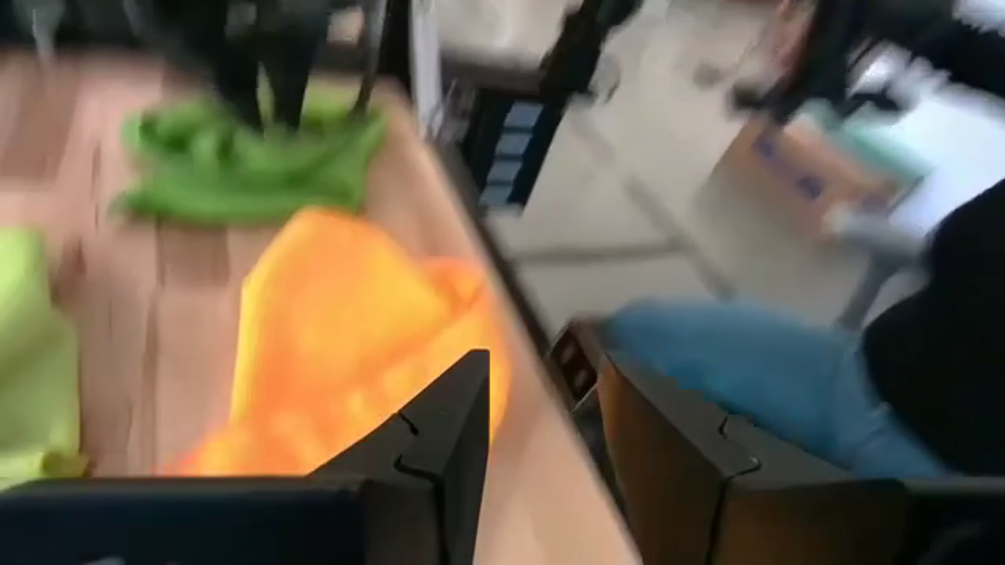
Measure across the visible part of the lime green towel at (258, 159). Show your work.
True span ≈ 16.7 cm
Endpoints: (147, 165), (375, 153)
Apparent span = √((375 − 147)² + (165 − 153)²) = 228 px
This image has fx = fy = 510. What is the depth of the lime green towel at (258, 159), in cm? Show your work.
Depth = focal length × true span / apparent span = 510 × 16.7 / 228 = 37.4 cm
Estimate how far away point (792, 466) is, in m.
0.060
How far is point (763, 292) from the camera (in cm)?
187.1
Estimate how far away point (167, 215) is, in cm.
34.6
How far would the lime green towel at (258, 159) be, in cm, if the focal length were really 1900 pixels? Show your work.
Depth = focal length × true span / apparent span = 1900 × 16.7 / 228 = 139.2 cm
